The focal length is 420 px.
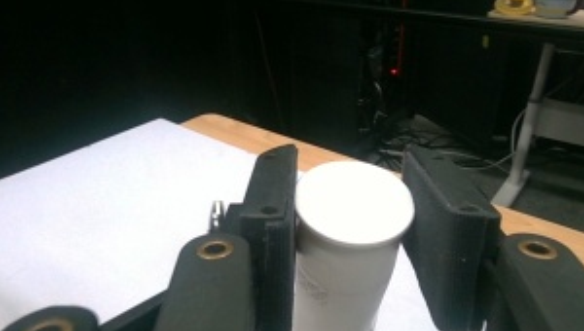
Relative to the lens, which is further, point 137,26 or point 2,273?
point 137,26

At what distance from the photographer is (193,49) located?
1339mm

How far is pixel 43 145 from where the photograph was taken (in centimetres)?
103.4

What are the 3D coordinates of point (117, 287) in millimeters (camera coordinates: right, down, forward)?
(-151, 105, 373)

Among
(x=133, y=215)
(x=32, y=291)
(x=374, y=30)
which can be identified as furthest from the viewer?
(x=374, y=30)

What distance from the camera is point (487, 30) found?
1049 millimetres

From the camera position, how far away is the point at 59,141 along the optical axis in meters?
1.066

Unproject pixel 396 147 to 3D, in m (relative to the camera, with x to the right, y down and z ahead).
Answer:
(0.522, -0.093, 2.103)

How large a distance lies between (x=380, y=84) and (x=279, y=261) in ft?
6.859

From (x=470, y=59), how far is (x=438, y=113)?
1.073 feet

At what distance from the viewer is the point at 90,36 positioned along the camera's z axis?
3.496 ft

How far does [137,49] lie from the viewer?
46.65 inches

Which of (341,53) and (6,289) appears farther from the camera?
(341,53)

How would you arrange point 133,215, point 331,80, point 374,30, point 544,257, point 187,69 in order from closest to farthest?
1. point 544,257
2. point 133,215
3. point 187,69
4. point 331,80
5. point 374,30

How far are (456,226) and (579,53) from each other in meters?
1.925

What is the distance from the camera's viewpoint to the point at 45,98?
1.012 meters

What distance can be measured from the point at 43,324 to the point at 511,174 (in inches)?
75.17

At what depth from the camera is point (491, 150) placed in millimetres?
1940

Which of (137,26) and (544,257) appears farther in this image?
(137,26)

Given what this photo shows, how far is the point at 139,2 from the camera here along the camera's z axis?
1.145 m

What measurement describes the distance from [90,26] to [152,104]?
0.933 feet

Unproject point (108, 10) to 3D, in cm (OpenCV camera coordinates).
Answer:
(-47.1, -39.8, 108.4)

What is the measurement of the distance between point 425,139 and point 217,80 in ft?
3.916
